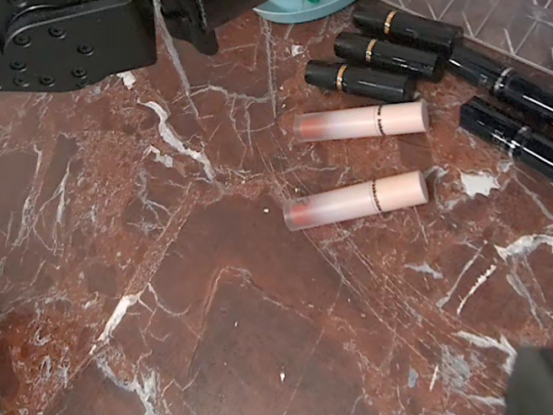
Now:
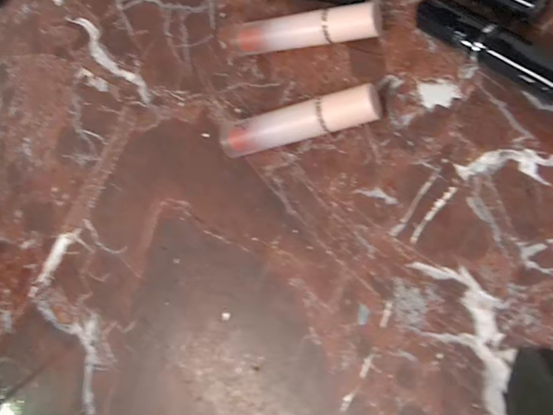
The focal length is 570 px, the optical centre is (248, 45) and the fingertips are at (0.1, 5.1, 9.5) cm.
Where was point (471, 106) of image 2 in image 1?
[508, 195]
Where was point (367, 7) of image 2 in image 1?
[416, 106]
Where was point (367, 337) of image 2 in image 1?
[417, 399]
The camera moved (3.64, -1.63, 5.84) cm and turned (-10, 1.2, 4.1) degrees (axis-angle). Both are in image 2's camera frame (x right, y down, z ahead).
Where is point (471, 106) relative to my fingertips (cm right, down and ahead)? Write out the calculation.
In image 1: (508, 195)
Lens distortion: small, but non-square pixels can throw off triangulation
Depth by eye ≈ 28.1 cm
Right of the camera ≈ 11.0 cm
Down from the camera ≈ 2.8 cm
Offset = (right, down, depth) - fingertips = (11.0, 2.8, 28.1) - (0.1, 5.1, 9.5) = (10.9, -2.3, 18.6) cm
Between the fingers? no
